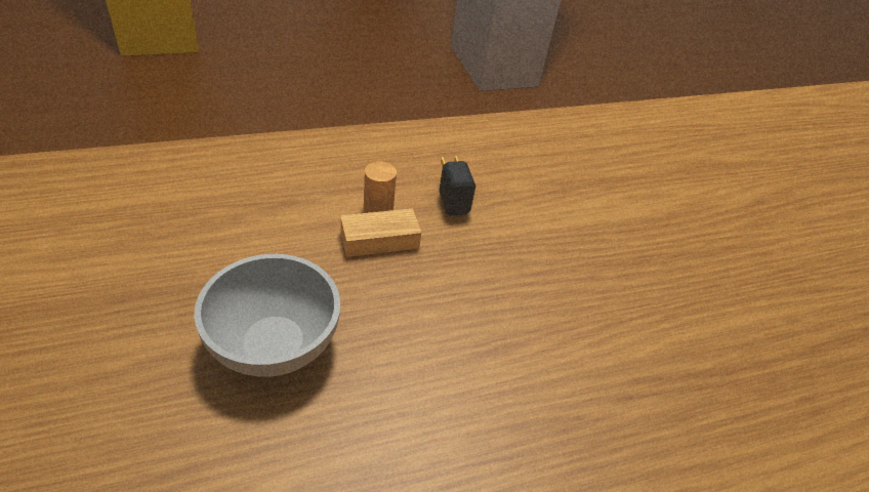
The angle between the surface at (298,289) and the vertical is 33 degrees.
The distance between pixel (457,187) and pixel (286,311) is 17 cm.
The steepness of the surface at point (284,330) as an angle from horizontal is 0 degrees.
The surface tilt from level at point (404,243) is 90 degrees.
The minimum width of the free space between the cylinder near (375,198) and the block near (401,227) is 1 cm.
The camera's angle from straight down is 45 degrees.
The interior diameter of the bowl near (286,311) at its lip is 8 cm.
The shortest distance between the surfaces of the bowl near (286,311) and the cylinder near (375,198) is 10 cm.
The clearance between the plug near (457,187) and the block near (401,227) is 3 cm.
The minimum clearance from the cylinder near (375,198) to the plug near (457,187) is 4 cm.
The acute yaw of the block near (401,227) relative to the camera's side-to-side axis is 15 degrees.
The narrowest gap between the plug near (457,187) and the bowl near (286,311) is 14 cm.
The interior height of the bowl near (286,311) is 4 cm.
